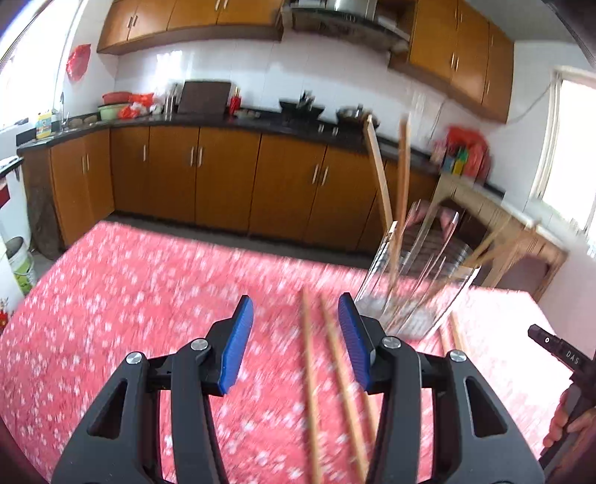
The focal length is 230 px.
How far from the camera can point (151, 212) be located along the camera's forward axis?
1.430 m

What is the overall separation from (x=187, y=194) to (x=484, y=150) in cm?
237.4

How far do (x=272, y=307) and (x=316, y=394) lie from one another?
0.130m

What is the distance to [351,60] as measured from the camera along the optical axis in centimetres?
136.0

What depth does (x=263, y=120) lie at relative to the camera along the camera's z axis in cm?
142.9

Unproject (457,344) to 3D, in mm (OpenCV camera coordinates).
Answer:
(260, 167, 279)

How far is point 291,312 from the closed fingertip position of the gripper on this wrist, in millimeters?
176

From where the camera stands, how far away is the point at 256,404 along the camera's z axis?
17.9 centimetres

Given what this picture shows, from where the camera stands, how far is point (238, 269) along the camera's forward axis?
0.345 metres

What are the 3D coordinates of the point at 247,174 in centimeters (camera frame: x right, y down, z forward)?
(-29.6, -40.0, 130.8)

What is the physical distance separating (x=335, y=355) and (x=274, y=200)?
1236mm

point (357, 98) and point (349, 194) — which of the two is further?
point (357, 98)

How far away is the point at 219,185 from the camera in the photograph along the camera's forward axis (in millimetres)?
1337

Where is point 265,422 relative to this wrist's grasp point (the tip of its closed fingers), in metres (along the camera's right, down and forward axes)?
(-0.030, 0.133, 0.034)

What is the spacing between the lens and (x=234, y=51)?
1.314 m

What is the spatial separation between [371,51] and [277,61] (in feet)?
2.531

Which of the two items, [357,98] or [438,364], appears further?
[357,98]

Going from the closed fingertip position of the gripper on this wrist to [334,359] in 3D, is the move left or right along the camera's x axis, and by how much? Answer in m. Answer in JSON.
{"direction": "right", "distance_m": 0.043}

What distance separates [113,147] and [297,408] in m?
1.830

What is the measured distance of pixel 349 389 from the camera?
0.209 metres

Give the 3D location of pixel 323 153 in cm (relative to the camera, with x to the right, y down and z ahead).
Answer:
(14.9, -50.6, 124.4)

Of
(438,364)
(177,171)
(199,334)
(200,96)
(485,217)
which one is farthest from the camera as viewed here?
(200,96)

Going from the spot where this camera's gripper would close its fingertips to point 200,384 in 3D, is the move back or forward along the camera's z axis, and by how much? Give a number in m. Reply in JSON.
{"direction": "back", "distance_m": 0.074}

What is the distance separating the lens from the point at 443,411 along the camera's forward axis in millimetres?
46

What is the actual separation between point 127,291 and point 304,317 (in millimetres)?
247

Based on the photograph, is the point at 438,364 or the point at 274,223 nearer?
the point at 438,364

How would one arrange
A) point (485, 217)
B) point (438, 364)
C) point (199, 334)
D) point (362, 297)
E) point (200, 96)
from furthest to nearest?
point (200, 96), point (485, 217), point (362, 297), point (199, 334), point (438, 364)
